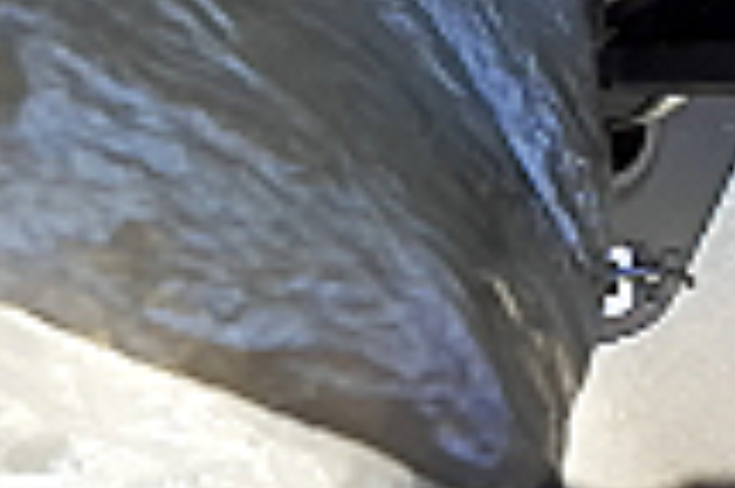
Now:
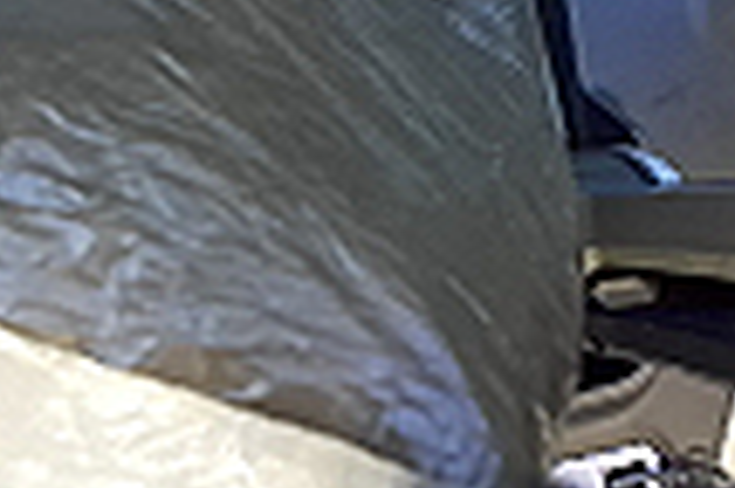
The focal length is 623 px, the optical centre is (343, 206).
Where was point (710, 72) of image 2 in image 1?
out of view
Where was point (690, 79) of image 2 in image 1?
out of view
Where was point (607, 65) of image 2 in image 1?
out of view
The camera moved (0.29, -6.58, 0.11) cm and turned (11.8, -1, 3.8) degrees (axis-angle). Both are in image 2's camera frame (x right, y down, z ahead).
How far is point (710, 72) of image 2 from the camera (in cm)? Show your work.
Same point in image 1: out of view, so can't triangulate
Depth ≈ 53.9 cm
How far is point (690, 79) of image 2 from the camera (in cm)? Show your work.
Same point in image 1: out of view, so can't triangulate
Depth ≈ 53.2 cm
